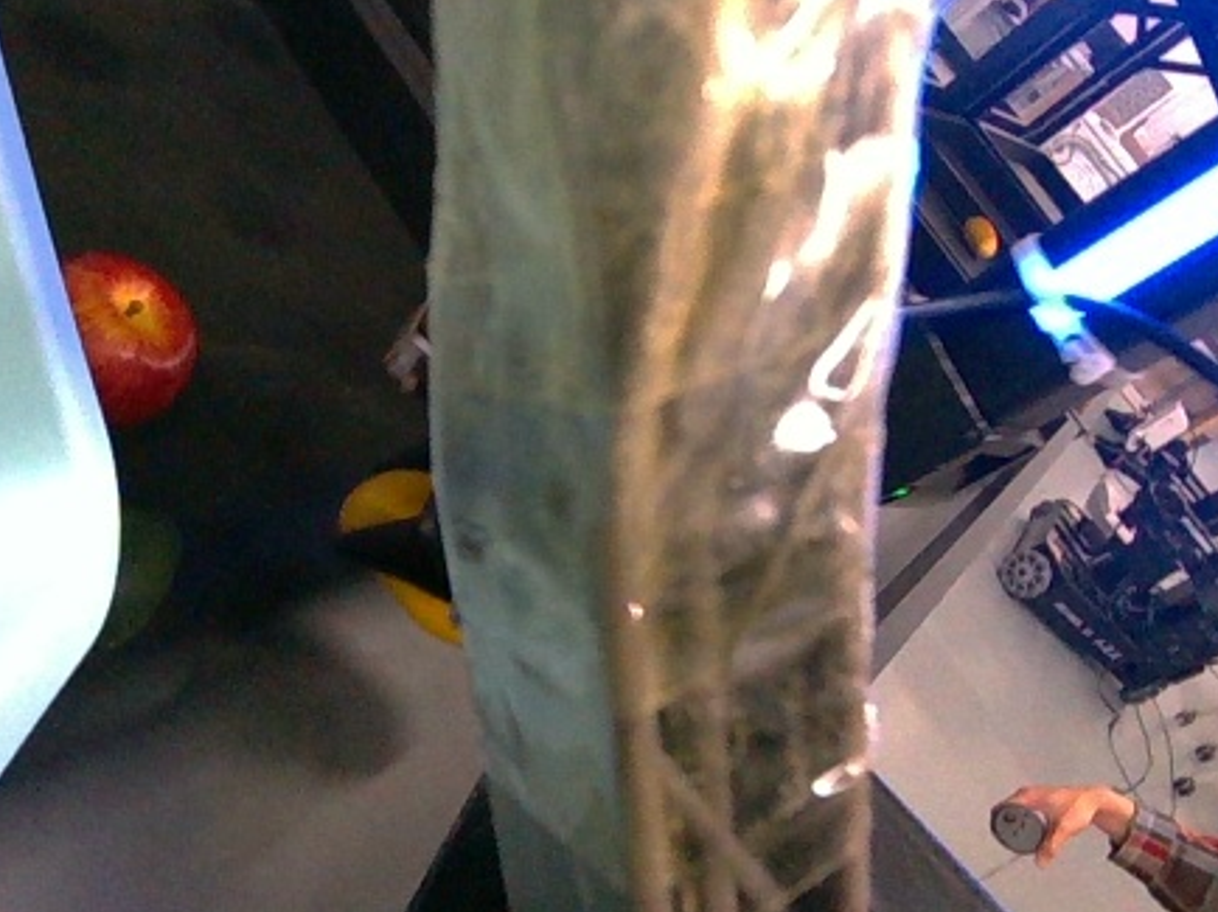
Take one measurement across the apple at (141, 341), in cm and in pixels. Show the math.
Actual span: about 7.4 cm
Edge pixels: (116, 254), (162, 410)
Span in pixels = sqrt((162 - 116)^2 + (410 - 254)^2) = 163 px
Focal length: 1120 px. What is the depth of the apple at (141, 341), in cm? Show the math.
Distance = focal length * actual span / span in pixels = 1120 * 7.4 / 163 = 50.8 cm
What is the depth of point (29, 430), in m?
0.213
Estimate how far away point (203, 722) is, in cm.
48.5
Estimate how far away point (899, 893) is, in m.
0.069
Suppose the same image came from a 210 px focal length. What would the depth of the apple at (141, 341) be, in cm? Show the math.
Distance = focal length * actual span / span in pixels = 210 * 7.4 / 163 = 9.5 cm
